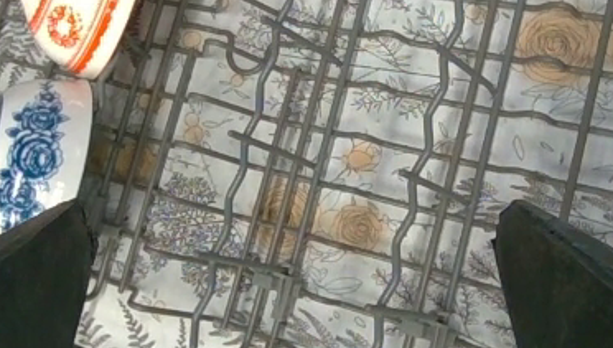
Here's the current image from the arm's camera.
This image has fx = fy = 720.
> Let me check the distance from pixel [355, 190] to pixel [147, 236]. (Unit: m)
~0.133m
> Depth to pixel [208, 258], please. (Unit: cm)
That's 40.4cm.
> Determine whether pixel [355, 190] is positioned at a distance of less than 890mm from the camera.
yes
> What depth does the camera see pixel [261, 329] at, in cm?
The camera is 39.4cm from pixel [261, 329].
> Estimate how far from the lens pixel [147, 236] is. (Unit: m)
I'd say 0.426m.
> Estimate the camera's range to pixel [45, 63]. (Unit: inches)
Close to 18.5in.
